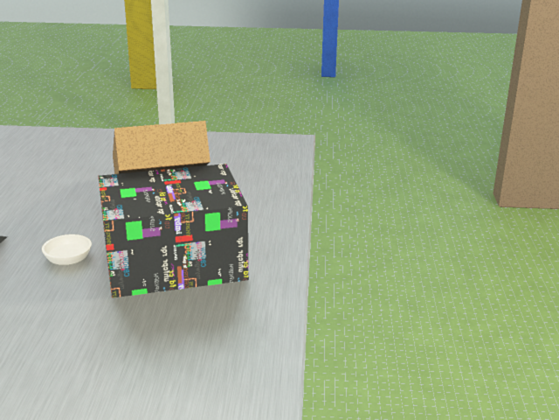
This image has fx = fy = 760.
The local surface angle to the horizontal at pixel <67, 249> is 0 deg.
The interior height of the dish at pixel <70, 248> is 0.8 centimeters.
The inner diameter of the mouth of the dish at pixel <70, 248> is 4.6 centimeters.
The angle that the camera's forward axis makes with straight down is 63 deg.
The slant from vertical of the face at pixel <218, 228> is 0 deg.
